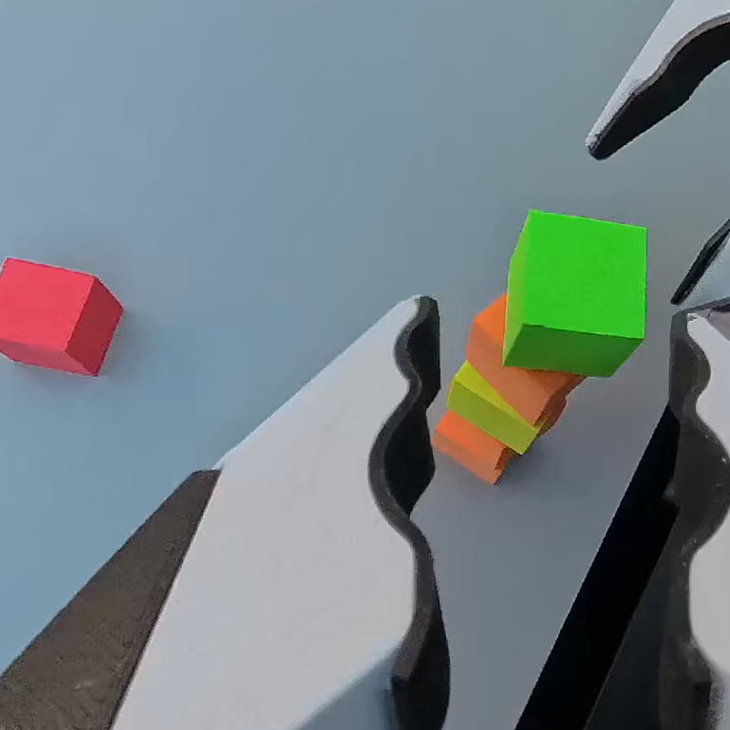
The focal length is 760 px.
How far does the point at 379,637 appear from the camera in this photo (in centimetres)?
7.4

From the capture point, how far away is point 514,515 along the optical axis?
257mm

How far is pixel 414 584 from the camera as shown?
0.08 metres

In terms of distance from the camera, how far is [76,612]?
8.5 cm
